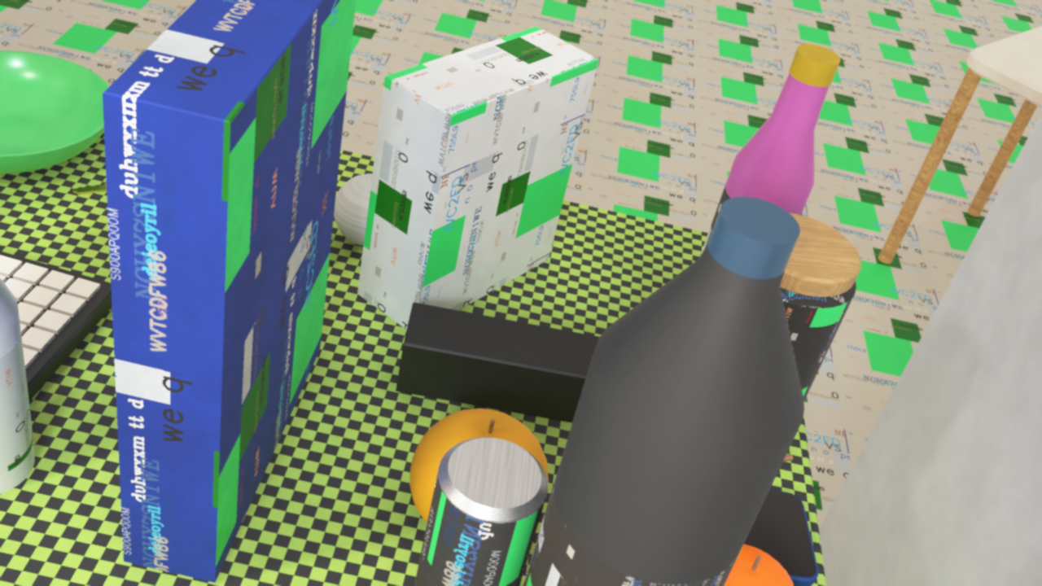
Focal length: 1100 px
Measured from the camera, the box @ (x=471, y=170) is 74 centimetres away.
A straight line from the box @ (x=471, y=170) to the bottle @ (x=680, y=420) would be 36 centimetres long.
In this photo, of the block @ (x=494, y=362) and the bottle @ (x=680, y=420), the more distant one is the block.
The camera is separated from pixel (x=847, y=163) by 257 centimetres.
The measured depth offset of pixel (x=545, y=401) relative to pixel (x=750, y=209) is 34 centimetres.
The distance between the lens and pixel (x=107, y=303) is 75 centimetres.
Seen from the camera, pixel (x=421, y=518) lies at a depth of 66 centimetres.
